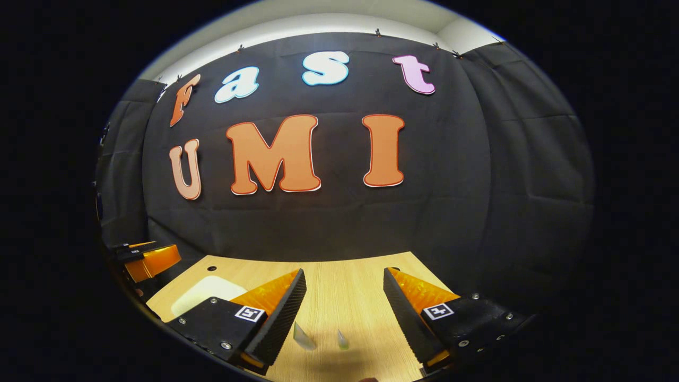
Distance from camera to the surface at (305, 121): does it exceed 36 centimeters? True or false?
True
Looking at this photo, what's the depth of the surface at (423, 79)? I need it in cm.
Approx. 50.3 centimeters
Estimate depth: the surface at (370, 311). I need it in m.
Approx. 0.402 meters
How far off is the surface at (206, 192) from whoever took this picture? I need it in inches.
Approx. 22.6 inches
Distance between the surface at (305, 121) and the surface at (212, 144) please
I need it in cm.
Approx. 39.4 centimeters
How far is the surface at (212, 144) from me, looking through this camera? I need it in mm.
Approx. 512 millimeters
